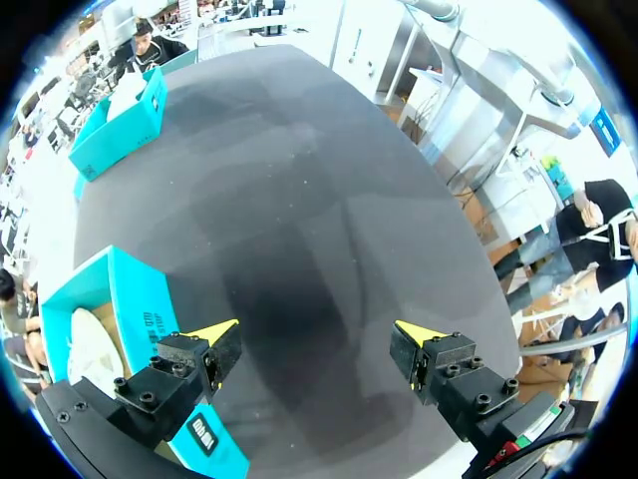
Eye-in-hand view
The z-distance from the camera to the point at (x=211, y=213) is 34.8 cm.
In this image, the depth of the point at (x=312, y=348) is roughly 28.9 cm.
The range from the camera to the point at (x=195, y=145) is 40.5 cm.
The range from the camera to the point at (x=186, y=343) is 6.6 cm.
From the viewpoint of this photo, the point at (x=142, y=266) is 22.9 cm away.
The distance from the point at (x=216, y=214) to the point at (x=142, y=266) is 16.6 cm.
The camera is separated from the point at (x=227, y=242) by 33.2 cm.
